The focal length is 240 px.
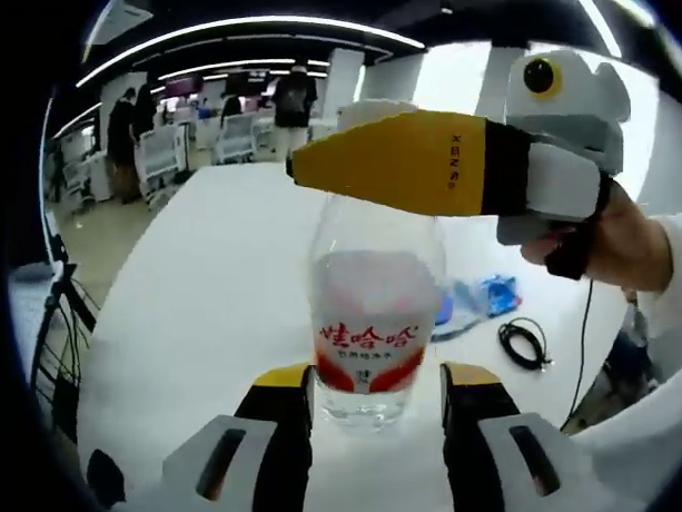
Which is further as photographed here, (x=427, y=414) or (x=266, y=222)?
(x=266, y=222)

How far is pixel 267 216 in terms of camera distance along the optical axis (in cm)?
57.7

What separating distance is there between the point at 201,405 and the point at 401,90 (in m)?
5.328

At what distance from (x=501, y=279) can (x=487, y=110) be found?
2.974 m

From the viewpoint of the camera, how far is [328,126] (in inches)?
107.54

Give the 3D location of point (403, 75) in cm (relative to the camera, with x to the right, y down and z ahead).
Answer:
(114.8, -379.5, 374.1)

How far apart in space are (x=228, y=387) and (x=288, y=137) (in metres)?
2.690

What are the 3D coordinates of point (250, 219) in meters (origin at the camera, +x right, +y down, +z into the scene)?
(-0.226, -0.091, 0.557)

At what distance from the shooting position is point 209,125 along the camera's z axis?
3.711 metres

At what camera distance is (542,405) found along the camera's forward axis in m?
0.217

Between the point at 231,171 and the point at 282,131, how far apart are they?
1.833 m

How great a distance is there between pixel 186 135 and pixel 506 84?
167.28 inches

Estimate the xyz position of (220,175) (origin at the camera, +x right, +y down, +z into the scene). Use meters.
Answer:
(-0.483, -0.319, 0.814)

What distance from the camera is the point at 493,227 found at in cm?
75.8

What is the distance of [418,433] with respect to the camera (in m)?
0.211

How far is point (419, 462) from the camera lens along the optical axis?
0.179 meters

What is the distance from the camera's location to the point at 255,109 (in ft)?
8.776

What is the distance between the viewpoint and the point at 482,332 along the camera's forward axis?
13.77 inches

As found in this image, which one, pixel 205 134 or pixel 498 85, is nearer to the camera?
pixel 498 85

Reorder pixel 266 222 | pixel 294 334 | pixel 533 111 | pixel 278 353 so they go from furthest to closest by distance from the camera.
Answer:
pixel 266 222 → pixel 294 334 → pixel 278 353 → pixel 533 111

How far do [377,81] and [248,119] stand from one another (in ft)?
13.463

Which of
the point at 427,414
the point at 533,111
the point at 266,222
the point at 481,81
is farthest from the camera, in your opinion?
the point at 481,81

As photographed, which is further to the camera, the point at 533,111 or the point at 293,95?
the point at 293,95
